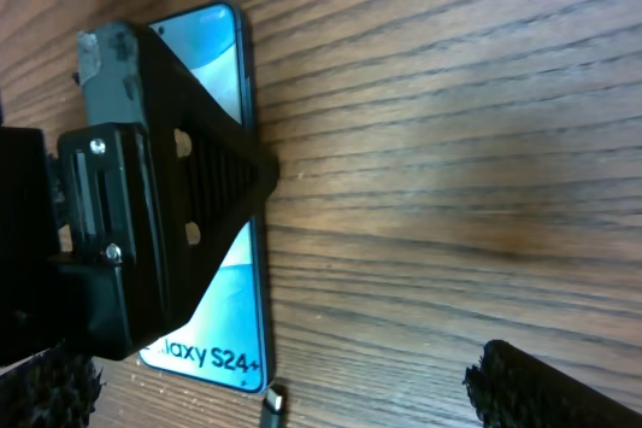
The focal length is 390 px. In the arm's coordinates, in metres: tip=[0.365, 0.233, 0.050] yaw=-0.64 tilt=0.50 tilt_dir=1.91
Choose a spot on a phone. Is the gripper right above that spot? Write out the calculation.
Phone: at (217, 350)
Going straight down, the gripper lands at: (358, 285)
Offset right in the picture: about -0.061 m
Offset up in the picture: about -0.038 m
Picture right, in the arm's axes = (cos(yaw), sin(yaw)) = (cos(-0.64), sin(-0.64)) = (0.802, -0.597)
Picture up, in the arm's axes = (-sin(yaw), cos(yaw)) = (0.597, 0.802)
Move = offset right * picture right + offset up * picture up = -0.061 * (0.802, -0.597) + (-0.038) * (0.597, 0.802) = (-0.072, 0.006) m
Goal = tip + move = (0.365, 0.233) + (-0.072, 0.006) = (0.293, 0.239) m
Length of the move = sqrt((-0.072)^2 + 0.006^2) = 0.072 m
Lined up (within 0.02 m)? 0.072 >= 0.02, so no
